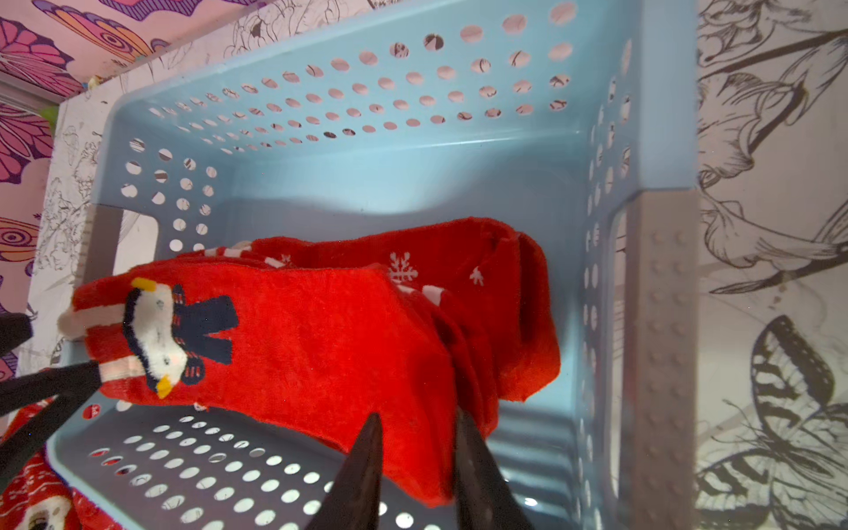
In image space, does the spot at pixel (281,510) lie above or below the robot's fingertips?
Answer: below
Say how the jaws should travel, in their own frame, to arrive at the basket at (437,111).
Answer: right: 9 mm, then up: 83 mm, then forward: 109 mm
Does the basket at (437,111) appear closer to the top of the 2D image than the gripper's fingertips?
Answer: yes
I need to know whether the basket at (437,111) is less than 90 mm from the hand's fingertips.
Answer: no
